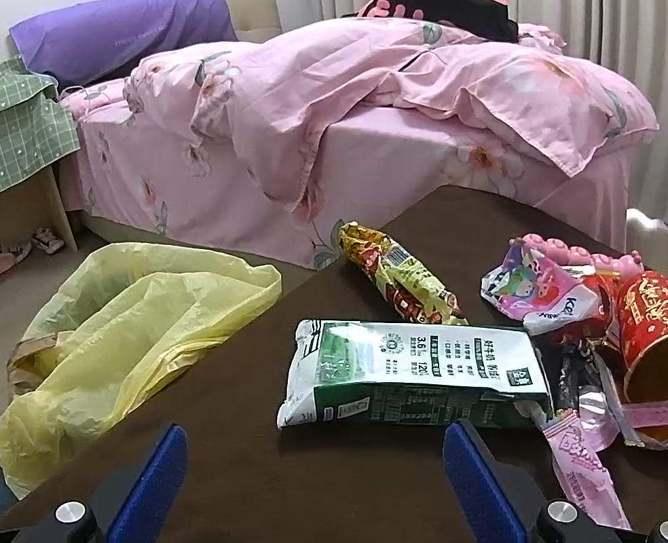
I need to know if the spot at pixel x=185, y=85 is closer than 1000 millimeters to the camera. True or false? True.
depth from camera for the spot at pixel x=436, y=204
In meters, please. Estimated at 0.460 meters.
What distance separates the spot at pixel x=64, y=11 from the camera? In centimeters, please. Around 136.9 centimeters.
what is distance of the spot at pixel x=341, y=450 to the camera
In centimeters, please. 21.6 centimeters or so.
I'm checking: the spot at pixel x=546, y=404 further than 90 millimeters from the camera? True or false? True.
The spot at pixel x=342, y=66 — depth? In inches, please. Maybe 24.0 inches.
